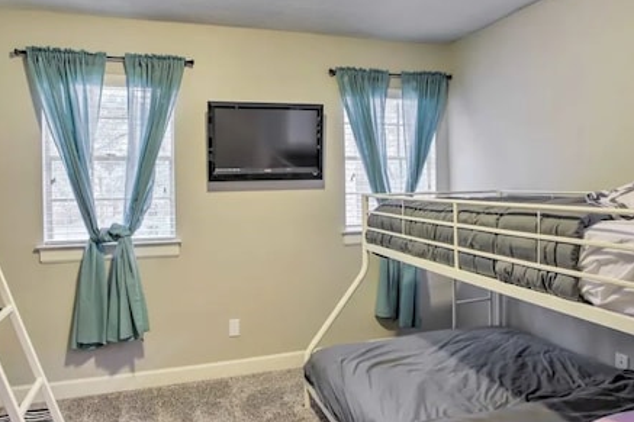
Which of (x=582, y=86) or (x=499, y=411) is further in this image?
(x=582, y=86)

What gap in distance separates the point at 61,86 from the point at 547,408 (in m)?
3.10

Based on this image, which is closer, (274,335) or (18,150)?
(18,150)

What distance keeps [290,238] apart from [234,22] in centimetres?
156

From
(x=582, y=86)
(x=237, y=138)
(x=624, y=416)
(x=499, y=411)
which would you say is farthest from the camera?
(x=237, y=138)

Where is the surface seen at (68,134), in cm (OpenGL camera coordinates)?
(-153, 47, -291)

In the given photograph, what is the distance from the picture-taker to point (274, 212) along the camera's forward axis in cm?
347

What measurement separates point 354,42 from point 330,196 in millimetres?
1182

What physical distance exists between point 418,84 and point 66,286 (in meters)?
2.89

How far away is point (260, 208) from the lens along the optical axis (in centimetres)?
343

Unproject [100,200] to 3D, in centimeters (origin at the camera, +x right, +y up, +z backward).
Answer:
(-141, 7, -311)

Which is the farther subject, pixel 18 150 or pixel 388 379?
pixel 18 150

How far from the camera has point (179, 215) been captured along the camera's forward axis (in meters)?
3.26

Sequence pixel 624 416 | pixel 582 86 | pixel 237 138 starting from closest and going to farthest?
pixel 624 416 → pixel 582 86 → pixel 237 138

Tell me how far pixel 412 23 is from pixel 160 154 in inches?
77.4

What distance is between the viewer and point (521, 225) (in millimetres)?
1716

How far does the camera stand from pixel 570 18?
2.76m

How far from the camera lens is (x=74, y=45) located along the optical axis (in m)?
2.97

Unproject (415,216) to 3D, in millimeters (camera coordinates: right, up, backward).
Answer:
(494, -28, -2413)

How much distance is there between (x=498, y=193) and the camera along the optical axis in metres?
3.34

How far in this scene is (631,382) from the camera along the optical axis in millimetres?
2194

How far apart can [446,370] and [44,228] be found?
2.54m

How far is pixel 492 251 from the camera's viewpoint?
1.87 m
